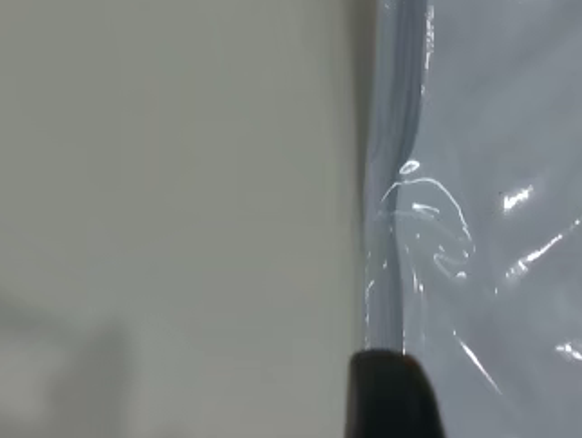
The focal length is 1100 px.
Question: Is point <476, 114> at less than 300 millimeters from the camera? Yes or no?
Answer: no

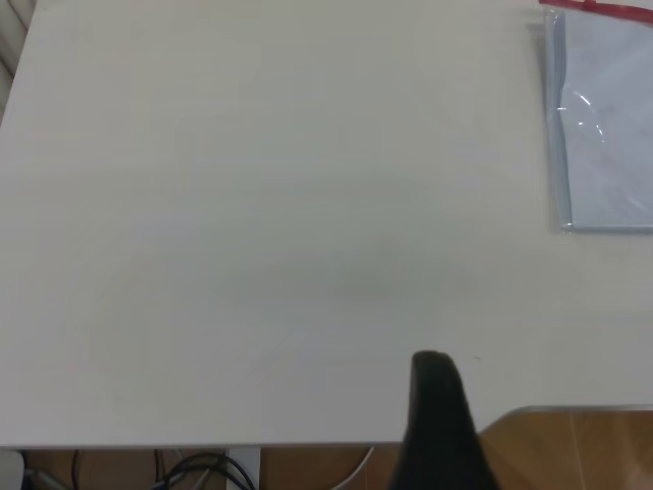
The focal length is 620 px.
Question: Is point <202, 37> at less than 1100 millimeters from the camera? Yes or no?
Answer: yes

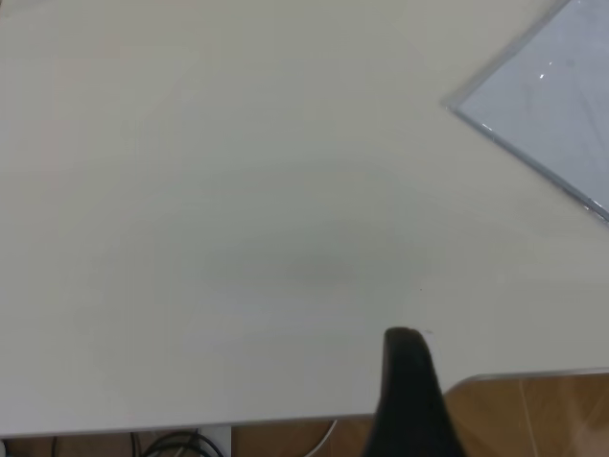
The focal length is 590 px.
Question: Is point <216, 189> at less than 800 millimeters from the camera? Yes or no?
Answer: yes

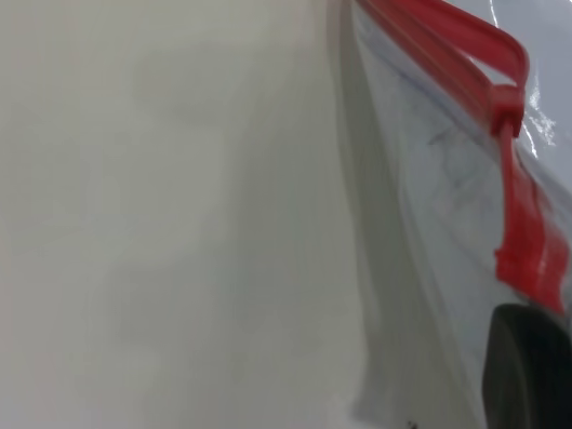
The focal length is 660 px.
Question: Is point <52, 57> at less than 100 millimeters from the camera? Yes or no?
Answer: no

